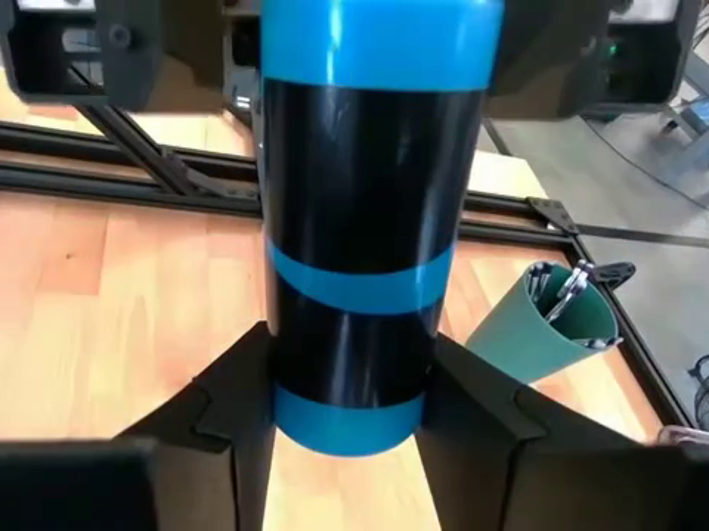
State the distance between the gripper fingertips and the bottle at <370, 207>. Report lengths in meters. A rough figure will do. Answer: 0.05
